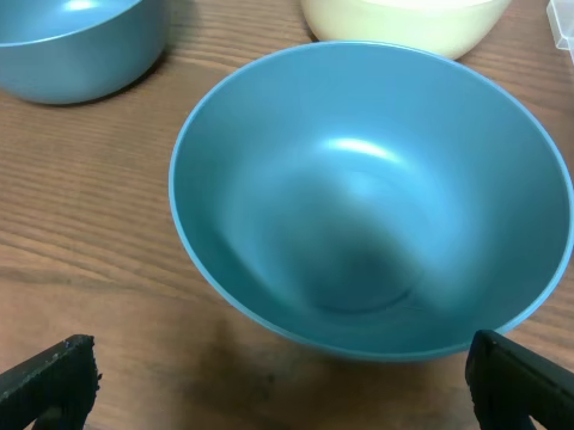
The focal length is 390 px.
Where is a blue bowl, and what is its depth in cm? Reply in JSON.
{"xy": [373, 208], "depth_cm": 22.3}
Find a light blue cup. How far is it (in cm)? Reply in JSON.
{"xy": [60, 49], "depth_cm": 22.6}
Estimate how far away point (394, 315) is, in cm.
18.7
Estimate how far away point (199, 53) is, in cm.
31.3
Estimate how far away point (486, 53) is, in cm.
30.2
